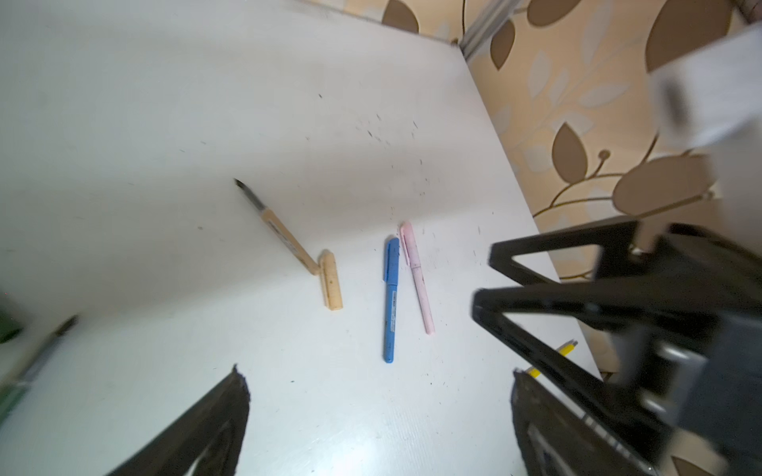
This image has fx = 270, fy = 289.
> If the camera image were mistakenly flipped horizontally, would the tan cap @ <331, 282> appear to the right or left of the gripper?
right
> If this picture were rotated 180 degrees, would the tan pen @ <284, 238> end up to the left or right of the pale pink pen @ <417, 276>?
right
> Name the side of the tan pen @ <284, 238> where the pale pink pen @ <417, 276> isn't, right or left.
left
